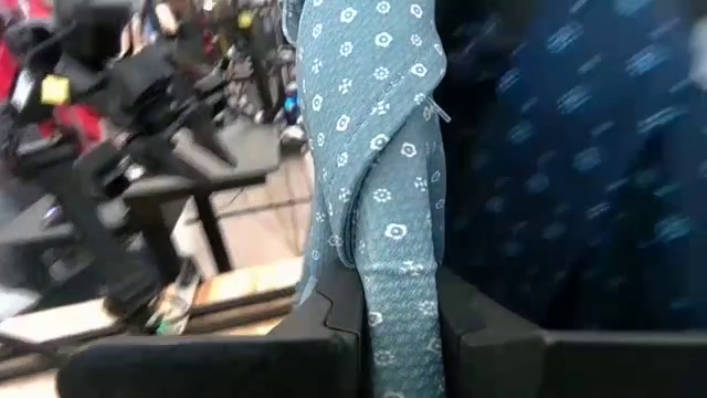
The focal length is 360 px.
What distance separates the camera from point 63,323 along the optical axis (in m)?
0.768

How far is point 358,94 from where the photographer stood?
3.35 inches

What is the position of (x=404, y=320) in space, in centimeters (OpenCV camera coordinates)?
(1.1, 2.4, 7.1)

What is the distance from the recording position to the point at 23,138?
1.734ft

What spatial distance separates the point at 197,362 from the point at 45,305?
1.145 m

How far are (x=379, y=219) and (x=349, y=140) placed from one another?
0.78 inches

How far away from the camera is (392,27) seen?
87 mm

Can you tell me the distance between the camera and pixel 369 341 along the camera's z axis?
0.070 metres

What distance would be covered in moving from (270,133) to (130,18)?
0.892m

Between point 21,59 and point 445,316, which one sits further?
point 21,59

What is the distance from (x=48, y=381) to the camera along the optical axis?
65.1cm

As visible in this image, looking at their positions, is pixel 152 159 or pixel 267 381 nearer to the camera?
pixel 267 381

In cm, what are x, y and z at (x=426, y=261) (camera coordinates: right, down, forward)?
(1.6, 1.3, 7.6)

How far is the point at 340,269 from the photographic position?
8.5 centimetres

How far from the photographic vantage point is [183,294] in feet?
2.573

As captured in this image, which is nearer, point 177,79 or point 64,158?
point 177,79

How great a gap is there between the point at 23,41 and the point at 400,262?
50.4cm

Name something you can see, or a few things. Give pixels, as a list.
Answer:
- navy shirt (574, 166)
